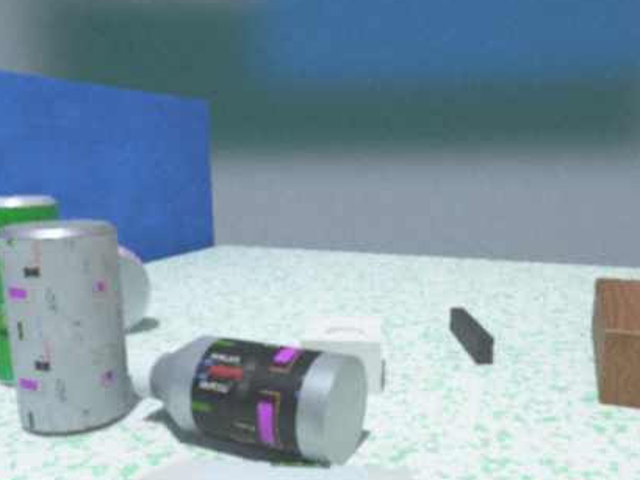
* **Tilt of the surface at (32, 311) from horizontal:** 90 deg
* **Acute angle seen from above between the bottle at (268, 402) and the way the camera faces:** 64 deg
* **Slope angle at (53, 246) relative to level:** 89 deg
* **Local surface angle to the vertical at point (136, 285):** 1 deg
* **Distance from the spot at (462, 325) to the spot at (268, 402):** 25.9 centimeters
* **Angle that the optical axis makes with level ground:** 7 deg
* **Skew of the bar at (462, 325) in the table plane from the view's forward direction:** 0 deg
